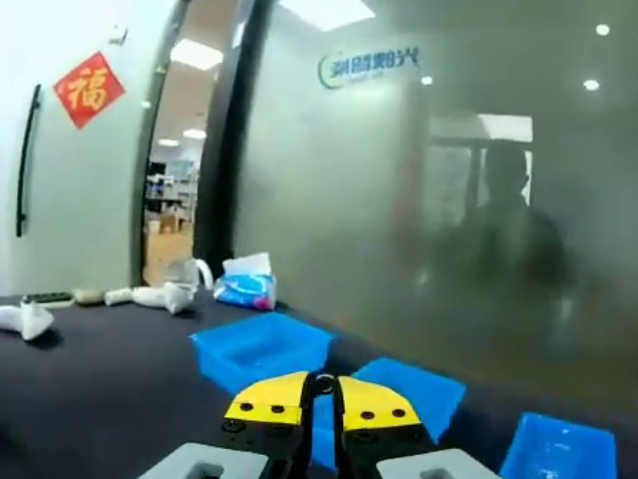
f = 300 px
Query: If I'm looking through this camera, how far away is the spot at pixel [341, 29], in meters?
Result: 0.568 meters
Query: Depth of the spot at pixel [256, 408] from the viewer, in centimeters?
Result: 7.9 centimeters
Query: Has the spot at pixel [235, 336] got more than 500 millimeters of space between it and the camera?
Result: no
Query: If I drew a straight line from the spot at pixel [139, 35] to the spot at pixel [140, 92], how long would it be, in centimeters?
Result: 37.1 centimeters
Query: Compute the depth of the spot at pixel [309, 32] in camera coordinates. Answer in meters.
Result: 0.632 meters
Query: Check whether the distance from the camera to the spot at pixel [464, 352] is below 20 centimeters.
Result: no
